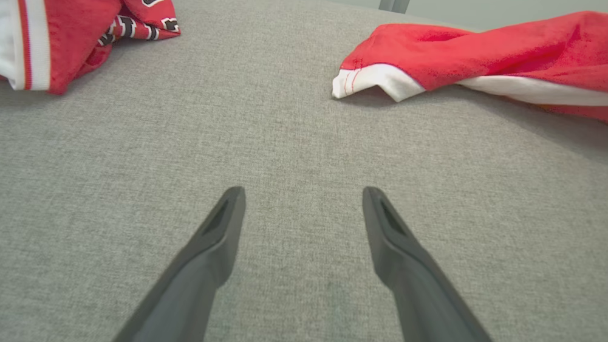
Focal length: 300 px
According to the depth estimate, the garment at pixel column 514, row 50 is 236 millimetres from the camera.
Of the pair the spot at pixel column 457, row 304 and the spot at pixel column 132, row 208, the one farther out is the spot at pixel column 132, row 208.
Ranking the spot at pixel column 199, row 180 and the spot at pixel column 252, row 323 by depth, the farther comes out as the spot at pixel column 199, row 180.
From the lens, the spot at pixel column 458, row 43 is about 246 millimetres away.
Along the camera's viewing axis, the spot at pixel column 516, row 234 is 164 millimetres out.
